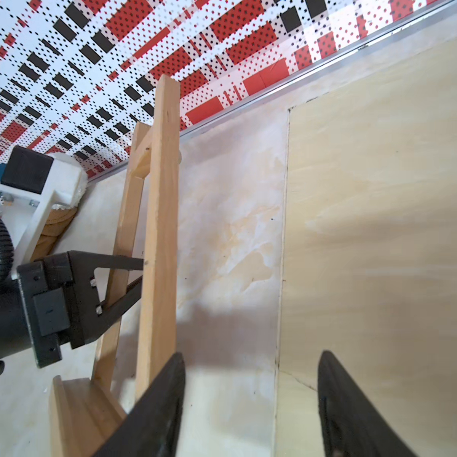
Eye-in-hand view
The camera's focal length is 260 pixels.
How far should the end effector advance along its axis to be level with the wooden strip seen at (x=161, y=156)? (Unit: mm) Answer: roughly 106 mm
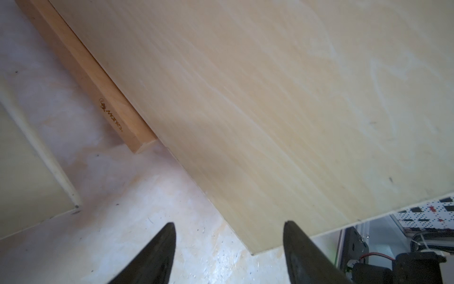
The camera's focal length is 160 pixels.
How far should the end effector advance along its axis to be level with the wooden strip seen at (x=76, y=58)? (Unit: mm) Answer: roughly 125 mm
